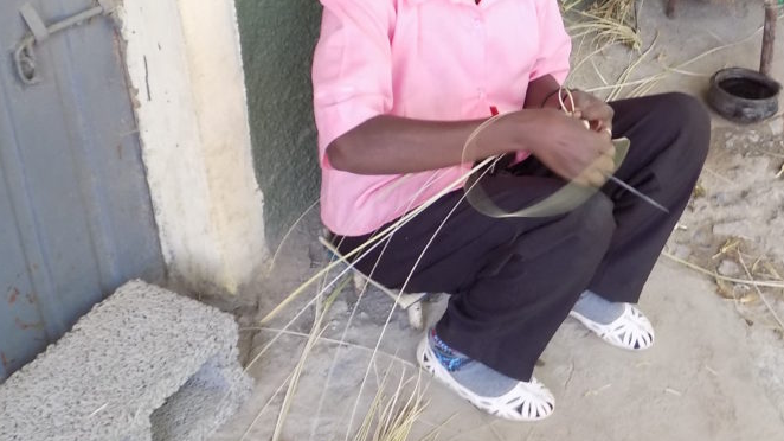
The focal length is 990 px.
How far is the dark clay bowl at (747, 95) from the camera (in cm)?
327.9
